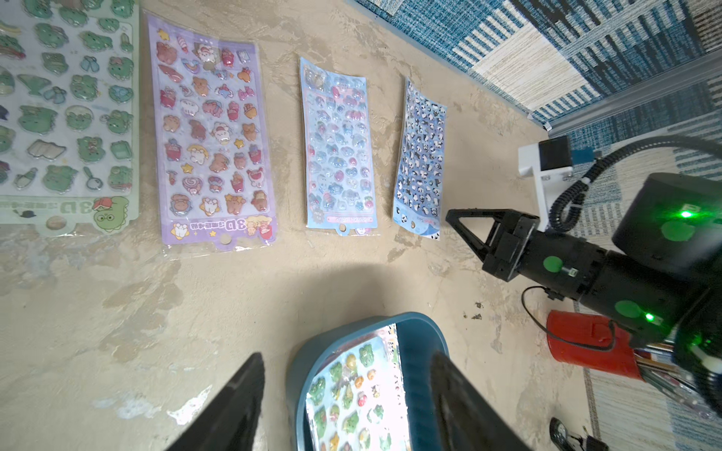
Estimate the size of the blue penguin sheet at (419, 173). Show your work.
Actual size ≈ 21.1 cm
Edges: (415, 233), (425, 96)
Size in pixels = √((425 - 415)² + (233 - 96)²) = 137 px
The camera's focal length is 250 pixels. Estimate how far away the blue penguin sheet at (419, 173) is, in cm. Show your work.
Distance = focal length × actual size / size in pixels = 250 × 21.1 / 137 = 38.5 cm
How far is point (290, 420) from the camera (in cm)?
22.8
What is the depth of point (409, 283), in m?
0.33
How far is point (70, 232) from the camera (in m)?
0.18
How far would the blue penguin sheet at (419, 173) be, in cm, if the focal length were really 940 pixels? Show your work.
Distance = focal length × actual size / size in pixels = 940 × 21.1 / 137 = 144.8 cm
